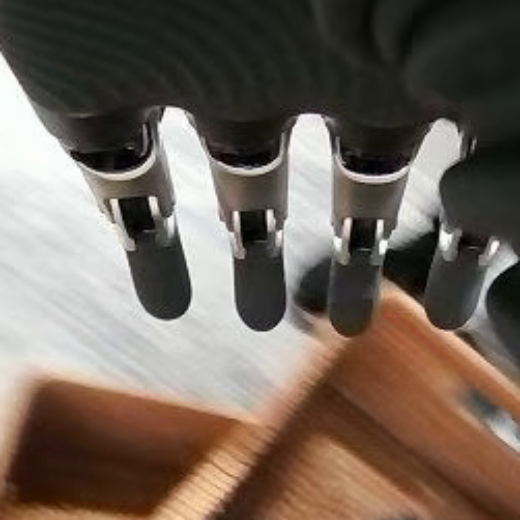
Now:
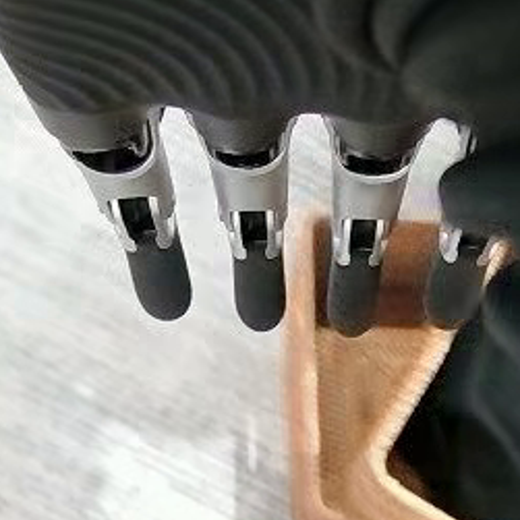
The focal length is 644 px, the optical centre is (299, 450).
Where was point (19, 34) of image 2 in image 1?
on the gripper
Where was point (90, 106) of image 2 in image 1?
on the gripper
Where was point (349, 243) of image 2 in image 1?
on the gripper
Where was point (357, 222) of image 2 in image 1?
on the gripper
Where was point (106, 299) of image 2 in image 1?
out of view
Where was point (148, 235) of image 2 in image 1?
on the gripper
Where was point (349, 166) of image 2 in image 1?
on the gripper
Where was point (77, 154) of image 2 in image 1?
on the gripper
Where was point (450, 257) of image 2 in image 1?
on the gripper
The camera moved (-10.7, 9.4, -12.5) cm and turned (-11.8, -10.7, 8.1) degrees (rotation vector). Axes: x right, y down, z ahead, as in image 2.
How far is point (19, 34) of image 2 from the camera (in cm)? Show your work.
Same point in image 1: it moves with the camera, so can't triangulate
Depth by eye: about 7.8 cm
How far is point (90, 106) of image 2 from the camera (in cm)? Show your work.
Same point in image 1: it moves with the camera, so can't triangulate
Depth by eye: about 9.1 cm
